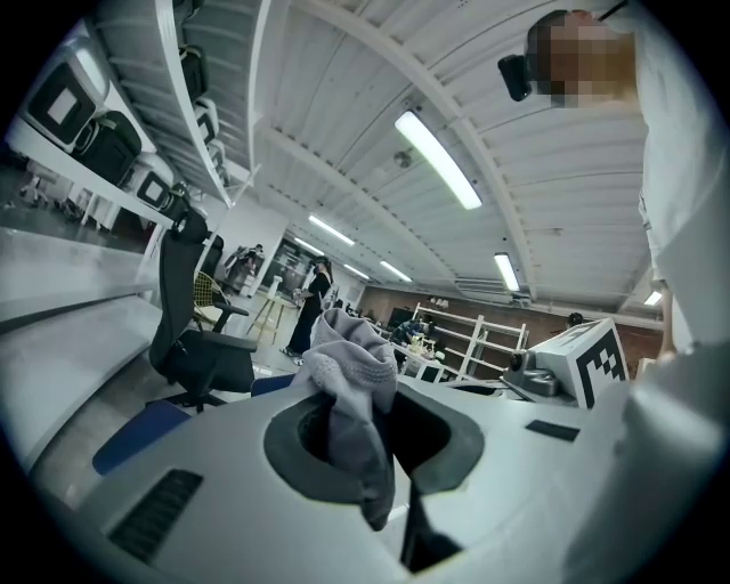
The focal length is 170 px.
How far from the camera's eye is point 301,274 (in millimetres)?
4761

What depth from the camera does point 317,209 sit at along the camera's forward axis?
12.840 feet

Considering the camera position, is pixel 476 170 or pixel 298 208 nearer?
pixel 476 170

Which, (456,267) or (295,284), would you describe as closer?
(456,267)

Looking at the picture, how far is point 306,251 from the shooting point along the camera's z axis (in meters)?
4.726

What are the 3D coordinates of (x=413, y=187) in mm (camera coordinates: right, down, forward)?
(647, -1453, 2212)

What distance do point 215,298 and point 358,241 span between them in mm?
3734

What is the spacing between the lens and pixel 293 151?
2.065m

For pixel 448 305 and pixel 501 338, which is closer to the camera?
pixel 501 338

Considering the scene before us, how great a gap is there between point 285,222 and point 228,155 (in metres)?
3.266

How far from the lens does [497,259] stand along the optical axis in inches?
87.59

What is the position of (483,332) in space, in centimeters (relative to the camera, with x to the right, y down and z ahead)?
(270.7, 101.7, 357.0)

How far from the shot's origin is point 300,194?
3.501 metres

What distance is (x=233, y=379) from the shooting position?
660 mm

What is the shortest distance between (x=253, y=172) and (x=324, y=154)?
1257mm

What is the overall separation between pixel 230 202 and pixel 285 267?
11.070 ft

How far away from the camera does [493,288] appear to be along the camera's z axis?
348.1 centimetres
